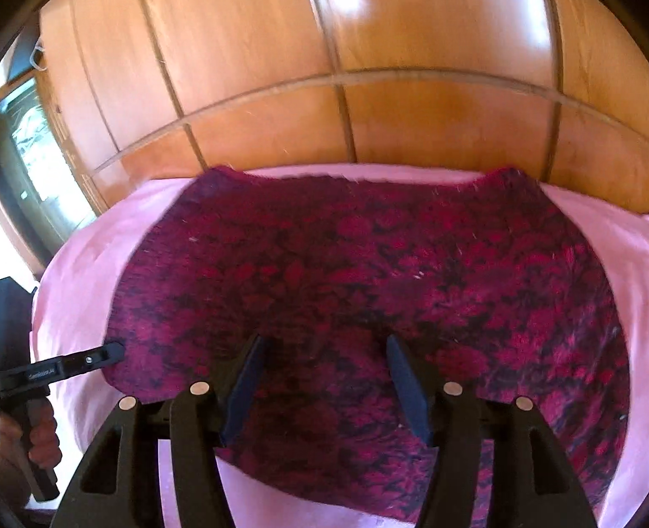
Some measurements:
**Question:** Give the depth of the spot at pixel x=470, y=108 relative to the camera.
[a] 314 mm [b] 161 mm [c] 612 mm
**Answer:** [a]

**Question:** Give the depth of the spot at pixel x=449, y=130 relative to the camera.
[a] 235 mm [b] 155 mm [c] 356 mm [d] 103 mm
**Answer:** [c]

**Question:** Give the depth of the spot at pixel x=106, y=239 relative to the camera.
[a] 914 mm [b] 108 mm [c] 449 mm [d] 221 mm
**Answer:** [c]

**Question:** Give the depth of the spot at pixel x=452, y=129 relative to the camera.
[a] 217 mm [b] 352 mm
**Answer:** [b]

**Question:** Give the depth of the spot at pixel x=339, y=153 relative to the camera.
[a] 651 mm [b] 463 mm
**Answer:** [b]

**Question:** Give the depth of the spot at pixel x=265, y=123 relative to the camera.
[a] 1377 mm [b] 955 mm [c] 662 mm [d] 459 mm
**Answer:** [d]

